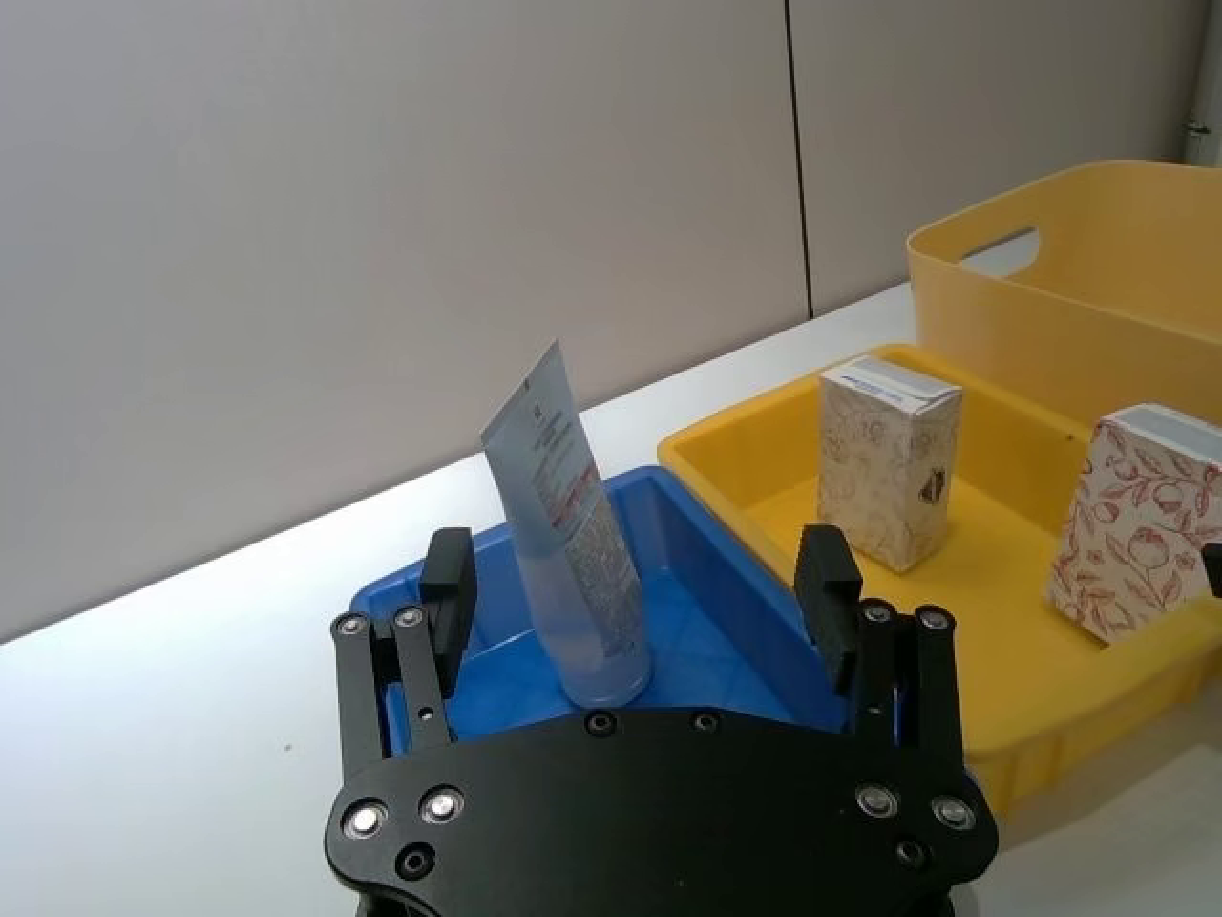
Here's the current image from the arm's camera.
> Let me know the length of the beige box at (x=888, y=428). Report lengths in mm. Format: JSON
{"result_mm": 99}
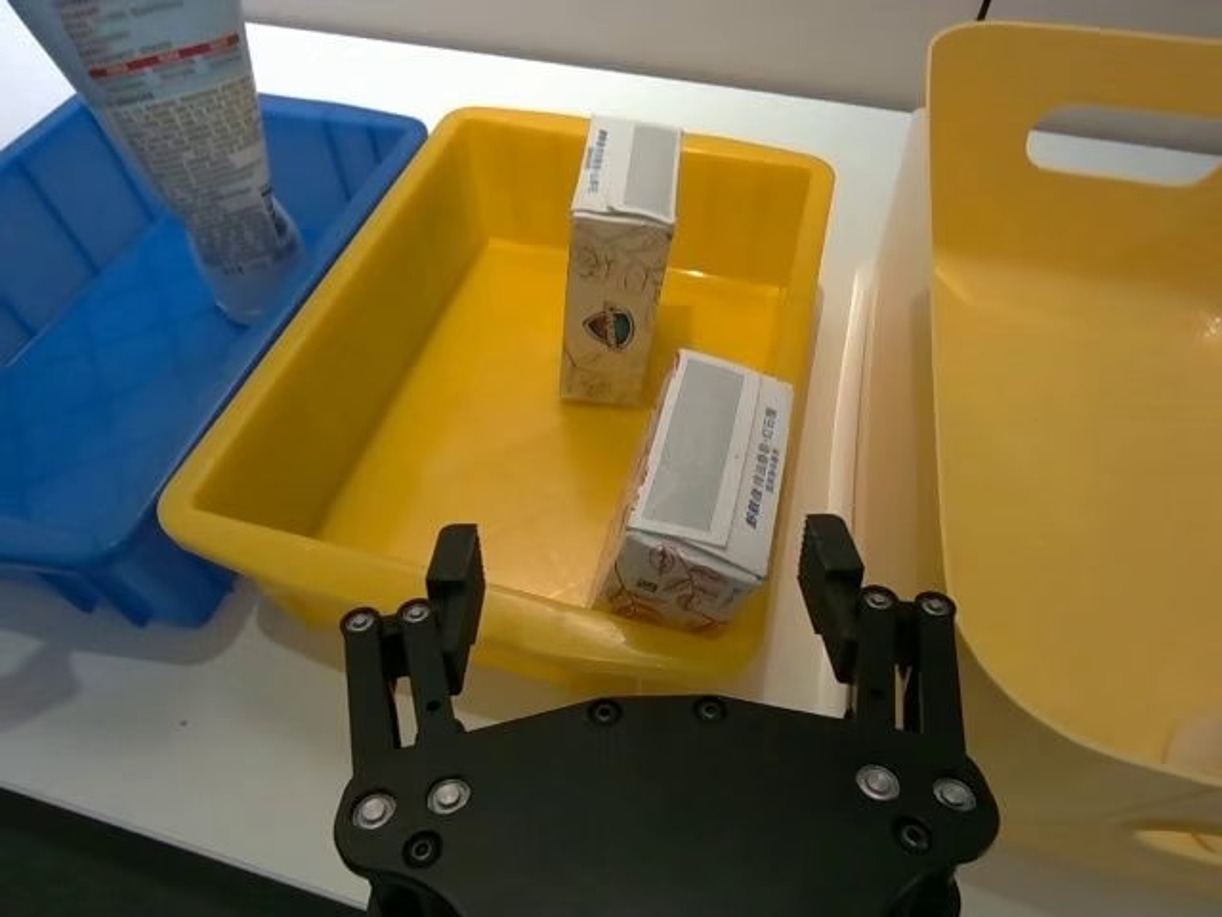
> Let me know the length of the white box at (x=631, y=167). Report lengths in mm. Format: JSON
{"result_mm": 104}
